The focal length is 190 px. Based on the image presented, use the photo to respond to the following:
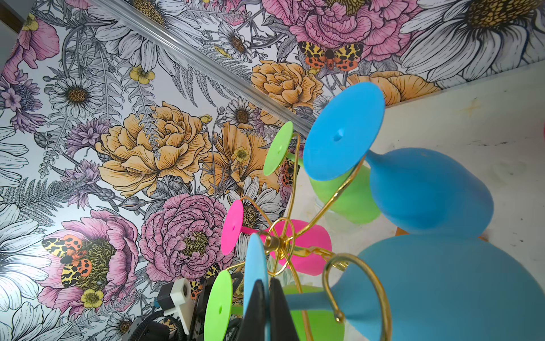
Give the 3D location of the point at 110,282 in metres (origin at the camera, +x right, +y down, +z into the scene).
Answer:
(-0.529, 0.318, 0.642)

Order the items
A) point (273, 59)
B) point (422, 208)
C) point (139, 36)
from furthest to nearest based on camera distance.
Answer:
1. point (139, 36)
2. point (273, 59)
3. point (422, 208)

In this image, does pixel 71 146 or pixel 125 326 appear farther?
pixel 125 326

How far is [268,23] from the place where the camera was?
0.463 m

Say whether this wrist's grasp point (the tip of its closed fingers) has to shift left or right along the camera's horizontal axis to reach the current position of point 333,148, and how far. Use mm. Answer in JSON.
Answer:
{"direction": "right", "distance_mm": 53}

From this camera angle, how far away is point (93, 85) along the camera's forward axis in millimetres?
588

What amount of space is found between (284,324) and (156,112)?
0.758 m

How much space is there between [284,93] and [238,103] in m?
0.191

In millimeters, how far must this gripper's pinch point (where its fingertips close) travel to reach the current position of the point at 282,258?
108

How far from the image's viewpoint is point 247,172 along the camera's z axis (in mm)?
805

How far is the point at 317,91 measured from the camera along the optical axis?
2.085ft

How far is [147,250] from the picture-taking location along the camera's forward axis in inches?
26.70

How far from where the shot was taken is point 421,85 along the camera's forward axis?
1.495 ft

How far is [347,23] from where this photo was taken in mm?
388

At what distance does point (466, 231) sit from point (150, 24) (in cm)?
87.7

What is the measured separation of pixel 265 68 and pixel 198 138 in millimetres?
334

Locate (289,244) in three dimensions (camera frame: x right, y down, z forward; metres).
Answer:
(0.023, 0.061, 0.195)

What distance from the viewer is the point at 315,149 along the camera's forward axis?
0.548 ft

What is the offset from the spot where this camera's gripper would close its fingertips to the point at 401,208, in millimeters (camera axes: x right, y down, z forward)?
(122, -27, 77)

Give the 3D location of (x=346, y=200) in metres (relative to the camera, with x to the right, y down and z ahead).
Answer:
(0.110, 0.026, 0.263)

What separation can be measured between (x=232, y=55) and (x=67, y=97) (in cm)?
50.5

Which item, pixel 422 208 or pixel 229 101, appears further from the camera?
pixel 229 101

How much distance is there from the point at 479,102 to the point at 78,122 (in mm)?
999

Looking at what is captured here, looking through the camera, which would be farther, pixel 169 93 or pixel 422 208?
pixel 169 93

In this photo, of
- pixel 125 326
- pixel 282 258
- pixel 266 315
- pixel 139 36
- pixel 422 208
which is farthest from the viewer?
pixel 125 326

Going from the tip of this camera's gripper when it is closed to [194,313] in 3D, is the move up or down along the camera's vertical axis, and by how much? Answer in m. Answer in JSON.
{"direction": "down", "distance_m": 0.191}

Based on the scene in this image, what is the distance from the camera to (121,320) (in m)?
0.662
